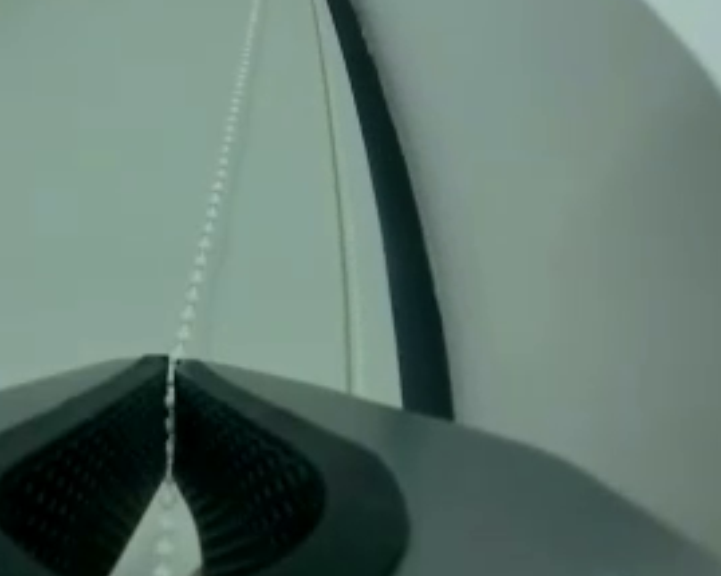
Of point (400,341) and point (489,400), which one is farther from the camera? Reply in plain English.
Between point (400,341) and point (489,400), the one that lies farther from the camera is point (400,341).

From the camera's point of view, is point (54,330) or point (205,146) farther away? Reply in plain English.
Of point (205,146) and point (54,330), the one farther from the camera is point (205,146).

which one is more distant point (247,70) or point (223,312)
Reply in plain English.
Between point (247,70) and point (223,312), the greater distance from the camera belongs to point (247,70).

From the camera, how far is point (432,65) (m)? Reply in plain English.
The camera depth at point (432,65) is 0.294 meters.

